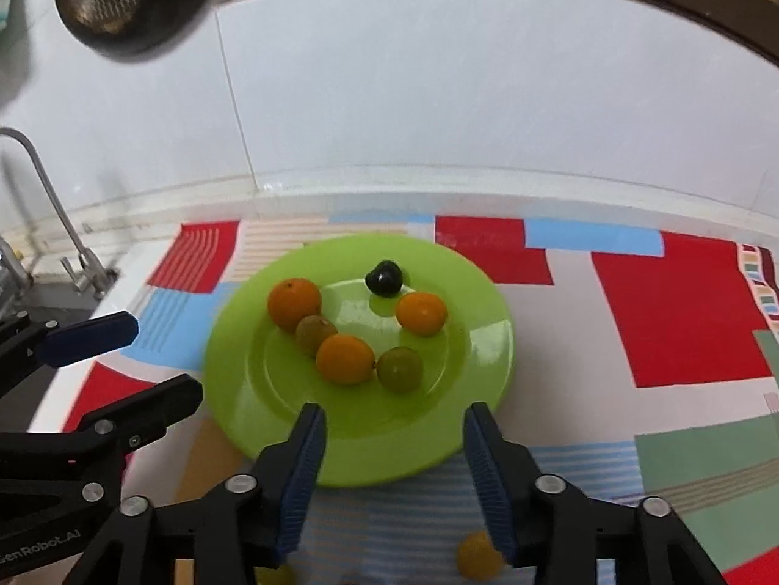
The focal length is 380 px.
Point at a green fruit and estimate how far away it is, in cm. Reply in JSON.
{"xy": [275, 581], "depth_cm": 14.3}
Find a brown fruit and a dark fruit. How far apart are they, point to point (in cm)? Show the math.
Brown fruit: pixel (314, 333), depth ≈ 24.6 cm
Dark fruit: pixel (383, 277), depth ≈ 28.2 cm
Difference across the image ≈ 6.0 cm
Depth difference = 28.2 - 24.6 = 3.6 cm
Straight-line distance = √(difference across the image² + depth difference²) = √(6.0² + 3.6²) = 7.0 cm
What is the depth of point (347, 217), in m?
0.35
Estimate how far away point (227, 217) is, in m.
0.38
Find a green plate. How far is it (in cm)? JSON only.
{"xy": [481, 373], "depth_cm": 23.0}
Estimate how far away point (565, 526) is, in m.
0.06
